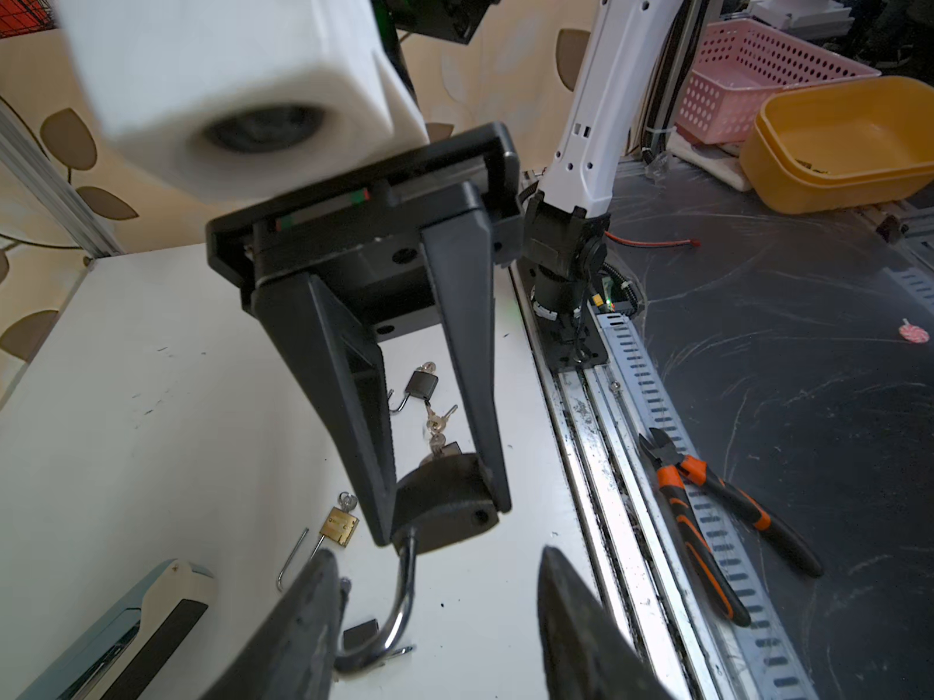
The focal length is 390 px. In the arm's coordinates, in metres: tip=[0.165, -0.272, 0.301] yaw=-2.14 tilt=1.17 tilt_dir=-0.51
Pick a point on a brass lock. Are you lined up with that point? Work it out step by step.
Brass lock: pixel (338, 525)
Where the gripper would land if lowered vertically: (486, 662)
Offset right in the image ~ -0.133 m
Offset up in the image ~ 0.100 m
Image right, in the arm's axes = (cos(yaw), sin(yaw)) = (cos(-2.14), sin(-2.14)) = (-0.539, -0.842)
Image up, in the arm's axes = (-sin(yaw), cos(yaw)) = (0.842, -0.539)
Move = offset right * image right + offset up * image up = -0.133 * (-0.539, -0.842) + 0.100 * (0.842, -0.539) = (0.156, 0.058) m
New position = tip + move = (0.165, -0.272) + (0.156, 0.058) = (0.321, -0.214) m
Length of the move = sqrt(0.156**2 + 0.058**2) = 0.166 m
Lined up (within 0.02 m)? 0.166 >= 0.02, so no
